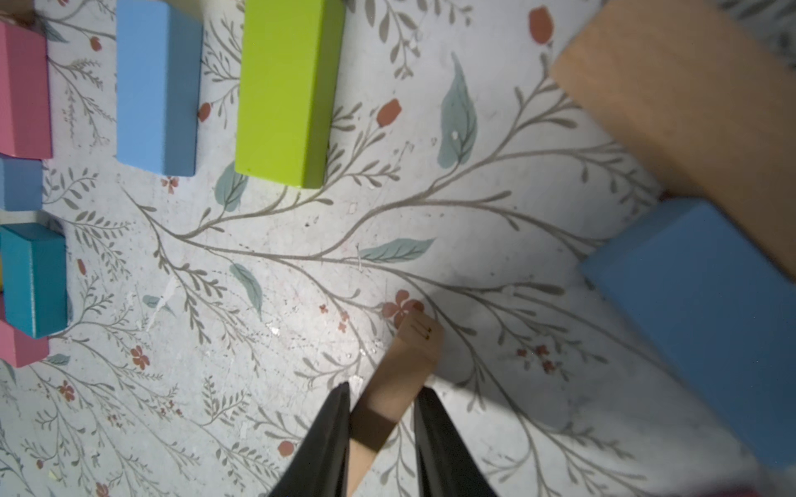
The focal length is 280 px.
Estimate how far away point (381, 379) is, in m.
0.081
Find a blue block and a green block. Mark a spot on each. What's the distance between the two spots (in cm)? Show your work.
Blue block: pixel (158, 37), depth ~ 10.6 cm
Green block: pixel (294, 32), depth ~ 9.0 cm
Offset in the image plane ~ 5.8 cm
Depth offset = 10.6 - 9.0 = 1.6 cm
Straight-line distance = sqrt(offset in the image plane**2 + depth offset**2) = sqrt(5.8**2 + 1.6**2) = 6.0 cm
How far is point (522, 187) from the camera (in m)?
0.090
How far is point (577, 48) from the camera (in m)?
0.070
